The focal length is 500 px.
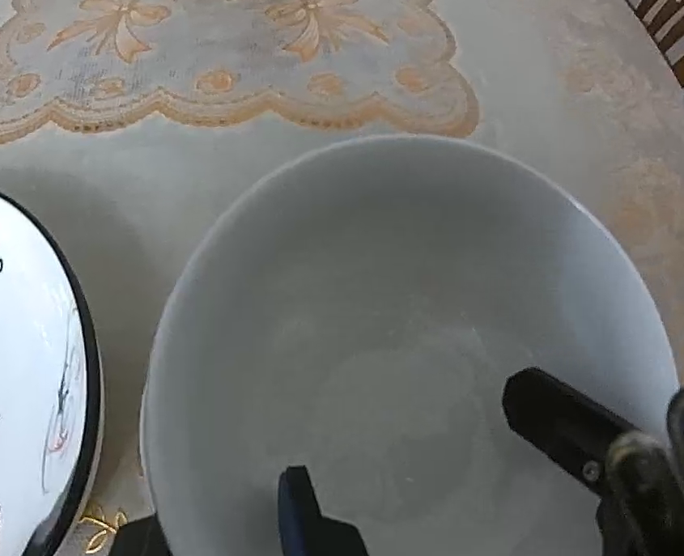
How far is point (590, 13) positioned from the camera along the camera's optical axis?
378 mm

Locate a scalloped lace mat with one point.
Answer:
[220, 42]

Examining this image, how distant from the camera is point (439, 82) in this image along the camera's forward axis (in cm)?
28.0

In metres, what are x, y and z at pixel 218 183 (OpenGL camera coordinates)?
(-0.056, 0.045, -0.223)

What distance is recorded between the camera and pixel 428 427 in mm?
152

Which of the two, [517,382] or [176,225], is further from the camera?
[176,225]

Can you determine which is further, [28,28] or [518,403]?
[28,28]

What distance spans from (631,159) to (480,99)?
0.122 m

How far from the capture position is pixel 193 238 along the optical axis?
0.210m

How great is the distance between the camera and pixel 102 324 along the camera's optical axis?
18.7cm

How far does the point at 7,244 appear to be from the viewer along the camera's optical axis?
0.155 metres

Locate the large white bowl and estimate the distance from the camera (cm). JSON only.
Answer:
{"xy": [405, 350], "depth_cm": 15.6}

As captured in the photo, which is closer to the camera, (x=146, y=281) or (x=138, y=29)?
(x=146, y=281)

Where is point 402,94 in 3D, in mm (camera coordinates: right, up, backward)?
(38, 105, -269)

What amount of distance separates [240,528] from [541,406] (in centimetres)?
8.1

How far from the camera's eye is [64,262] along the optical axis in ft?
0.477

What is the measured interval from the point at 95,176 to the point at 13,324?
3.46 inches

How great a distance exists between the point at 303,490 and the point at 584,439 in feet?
0.223

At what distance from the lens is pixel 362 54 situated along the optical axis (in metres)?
0.277
